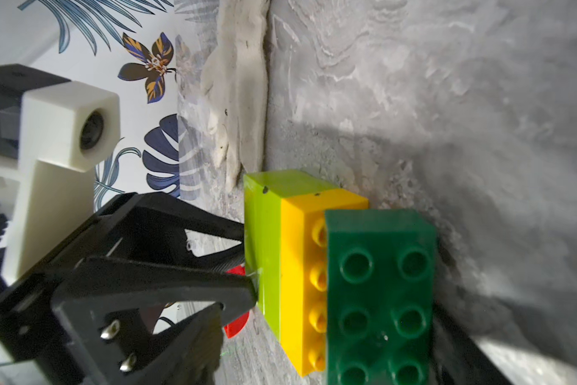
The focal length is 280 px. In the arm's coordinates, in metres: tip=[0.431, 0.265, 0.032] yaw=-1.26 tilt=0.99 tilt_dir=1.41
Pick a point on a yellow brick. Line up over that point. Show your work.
Yellow brick: at (302, 209)
Where the gripper would land: (327, 322)
Offset right in the picture ≈ -0.008 m
Offset up in the picture ≈ 0.035 m
Picture right, in the arm's axes = (cos(yaw), sin(yaw)) = (cos(-1.26), sin(-1.26)) = (0.306, -0.952)
Picture up, in the arm's axes = (-sin(yaw), cos(yaw)) = (0.952, 0.306)
Move = offset right × picture right + offset up × picture up = -0.008 × (0.306, -0.952) + 0.035 × (0.952, 0.306) = (0.031, 0.018) m
Target = tip + move = (0.431, 0.265) + (0.031, 0.018) = (0.462, 0.283) m
Length of the move = √(0.031² + 0.018²) = 0.036 m
Already lined up (within 0.02 m)? 0.036 ≥ 0.02, so no
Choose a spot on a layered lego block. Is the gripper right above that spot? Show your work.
Layered lego block: at (381, 242)
Where the gripper would land: (327, 322)
Offset right in the picture ≈ 0.020 m
Offset up in the picture ≈ 0.030 m
Picture right, in the arm's axes = (cos(yaw), sin(yaw)) = (cos(-1.26), sin(-1.26)) = (0.306, -0.952)
Picture up, in the arm's axes = (-sin(yaw), cos(yaw)) = (0.952, 0.306)
Move = offset right × picture right + offset up × picture up = 0.020 × (0.306, -0.952) + 0.030 × (0.952, 0.306) = (0.035, -0.010) m
Target = tip + move = (0.431, 0.265) + (0.035, -0.010) = (0.466, 0.255) m
Length of the move = √(0.035² + (-0.010)²) = 0.036 m
Lined up (within 0.02 m)? 0.036 ≥ 0.02, so no
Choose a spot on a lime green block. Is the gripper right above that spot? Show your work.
Lime green block: at (259, 245)
Where the gripper would land: (327, 322)
Offset right in the picture ≈ -0.051 m
Offset up in the picture ≈ 0.010 m
Picture right, in the arm's axes = (cos(yaw), sin(yaw)) = (cos(-1.26), sin(-1.26)) = (0.306, -0.952)
Picture up, in the arm's axes = (-sin(yaw), cos(yaw)) = (0.952, 0.306)
Move = offset right × picture right + offset up × picture up = -0.051 × (0.306, -0.952) + 0.010 × (0.952, 0.306) = (-0.006, 0.052) m
Target = tip + move = (0.431, 0.265) + (-0.006, 0.052) = (0.425, 0.317) m
Length of the move = √((-0.006)² + 0.052²) = 0.052 m
Lined up (within 0.02 m)? 0.052 ≥ 0.02, so no
